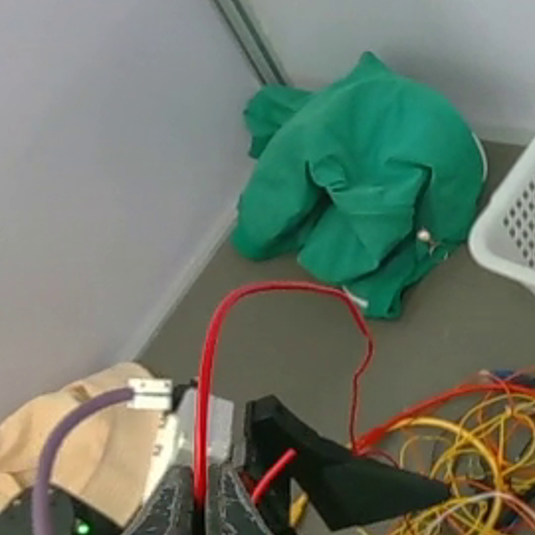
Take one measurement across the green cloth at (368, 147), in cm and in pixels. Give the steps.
Real size ≈ 20.9 cm
Edge pixels: (309, 271), (402, 78)
Size in pixels = √((402 − 309)² + (271 − 78)²) = 214 px
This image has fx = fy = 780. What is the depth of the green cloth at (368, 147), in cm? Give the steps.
Depth = focal length × real size ÷ size in pixels = 780 × 20.9 ÷ 214 = 76.2 cm
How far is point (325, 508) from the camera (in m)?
0.47
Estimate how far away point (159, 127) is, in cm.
95.4
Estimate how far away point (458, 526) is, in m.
0.65
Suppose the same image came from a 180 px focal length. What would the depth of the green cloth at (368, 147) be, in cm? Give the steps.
Depth = focal length × real size ÷ size in pixels = 180 × 20.9 ÷ 214 = 17.6 cm
